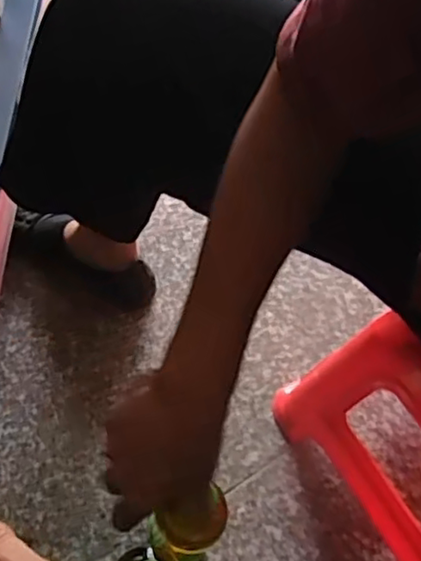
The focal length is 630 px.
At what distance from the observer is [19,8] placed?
3.210 feet

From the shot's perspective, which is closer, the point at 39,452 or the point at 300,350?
the point at 39,452

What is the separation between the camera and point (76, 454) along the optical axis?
759mm

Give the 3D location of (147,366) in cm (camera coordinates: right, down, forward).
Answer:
(-8.3, 11.1, 82.3)

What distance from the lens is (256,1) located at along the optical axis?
49.5 centimetres

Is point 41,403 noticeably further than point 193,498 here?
Yes

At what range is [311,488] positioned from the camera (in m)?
0.782

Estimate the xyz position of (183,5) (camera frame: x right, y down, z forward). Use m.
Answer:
(-0.022, -0.227, 0.509)

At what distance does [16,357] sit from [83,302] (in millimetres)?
117

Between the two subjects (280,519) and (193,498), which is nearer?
(193,498)

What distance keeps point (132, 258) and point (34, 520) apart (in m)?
0.329

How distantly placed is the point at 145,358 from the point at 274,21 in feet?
1.537

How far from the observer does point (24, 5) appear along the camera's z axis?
0.992 meters

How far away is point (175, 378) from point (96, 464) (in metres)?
0.373

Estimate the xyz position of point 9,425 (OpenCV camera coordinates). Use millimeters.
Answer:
(-247, 178, 767)

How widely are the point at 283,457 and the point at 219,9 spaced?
530mm

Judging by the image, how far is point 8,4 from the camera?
0.965 metres

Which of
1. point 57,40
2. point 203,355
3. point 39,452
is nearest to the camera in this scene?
point 203,355

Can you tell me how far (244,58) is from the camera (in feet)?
1.774

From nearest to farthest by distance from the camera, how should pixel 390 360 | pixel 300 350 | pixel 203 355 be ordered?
pixel 203 355
pixel 390 360
pixel 300 350

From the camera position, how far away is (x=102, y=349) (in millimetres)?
832

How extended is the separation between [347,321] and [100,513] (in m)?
0.424

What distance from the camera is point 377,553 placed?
0.757 metres
